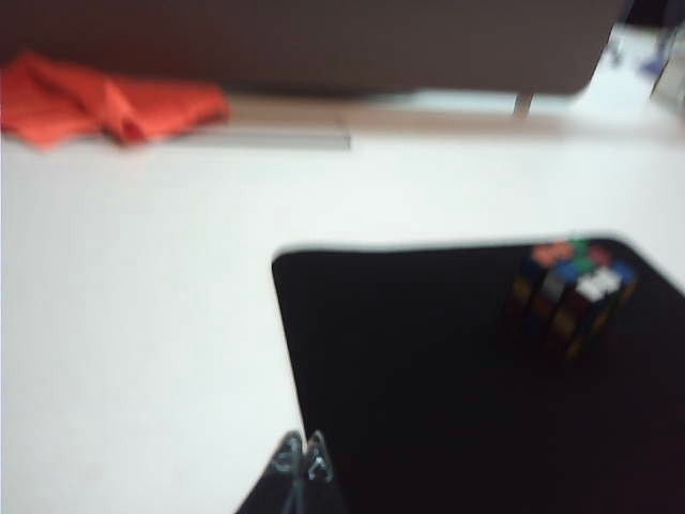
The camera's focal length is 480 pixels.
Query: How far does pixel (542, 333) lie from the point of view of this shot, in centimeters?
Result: 36 cm
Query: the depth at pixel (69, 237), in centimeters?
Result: 39 cm
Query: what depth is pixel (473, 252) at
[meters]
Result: 0.45 m
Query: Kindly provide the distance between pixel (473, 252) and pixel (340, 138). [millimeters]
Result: 256 mm
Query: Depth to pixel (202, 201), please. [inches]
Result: 18 in
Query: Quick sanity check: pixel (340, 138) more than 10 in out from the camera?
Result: yes
